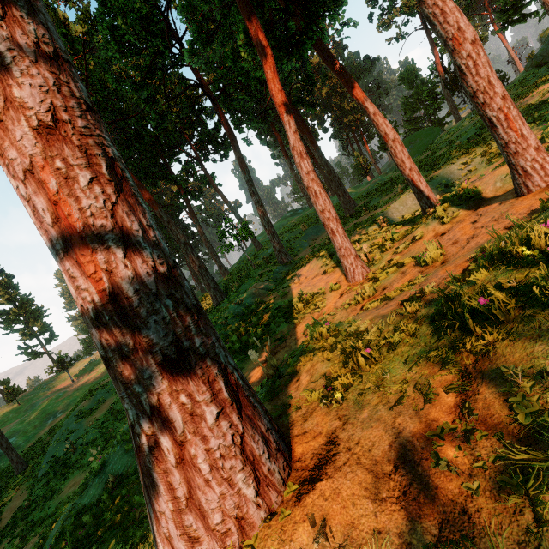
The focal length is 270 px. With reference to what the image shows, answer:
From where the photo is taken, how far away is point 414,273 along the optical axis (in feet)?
23.0

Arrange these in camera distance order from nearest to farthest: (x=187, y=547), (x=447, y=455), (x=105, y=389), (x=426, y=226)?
(x=447, y=455) < (x=187, y=547) < (x=426, y=226) < (x=105, y=389)

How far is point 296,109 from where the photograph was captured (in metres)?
27.5

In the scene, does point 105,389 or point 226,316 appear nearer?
point 226,316

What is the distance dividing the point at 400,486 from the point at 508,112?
27.0ft

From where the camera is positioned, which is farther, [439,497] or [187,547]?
[187,547]

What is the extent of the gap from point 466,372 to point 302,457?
183 centimetres

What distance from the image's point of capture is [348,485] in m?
2.32

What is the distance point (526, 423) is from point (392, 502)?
1.09m

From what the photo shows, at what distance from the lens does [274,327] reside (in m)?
10.2

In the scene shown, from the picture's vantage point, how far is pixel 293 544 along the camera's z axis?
6.89 feet

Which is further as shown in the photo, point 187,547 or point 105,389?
point 105,389

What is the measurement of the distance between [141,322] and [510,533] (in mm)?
2942

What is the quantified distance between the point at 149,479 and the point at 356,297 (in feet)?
20.5

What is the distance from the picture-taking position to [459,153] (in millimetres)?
20062

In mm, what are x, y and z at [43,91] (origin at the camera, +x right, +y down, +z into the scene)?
(-2217, -1757, 2633)

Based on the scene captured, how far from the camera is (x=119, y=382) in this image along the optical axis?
2.62 m

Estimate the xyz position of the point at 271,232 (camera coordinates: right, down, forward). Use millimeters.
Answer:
(-234, -3314, 21422)

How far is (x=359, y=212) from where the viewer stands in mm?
27672

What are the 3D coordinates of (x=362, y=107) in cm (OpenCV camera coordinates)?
(384, -728, 1198)

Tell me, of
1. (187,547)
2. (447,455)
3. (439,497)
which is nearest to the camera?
(439,497)

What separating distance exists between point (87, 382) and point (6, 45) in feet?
149

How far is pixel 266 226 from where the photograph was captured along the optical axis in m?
21.4
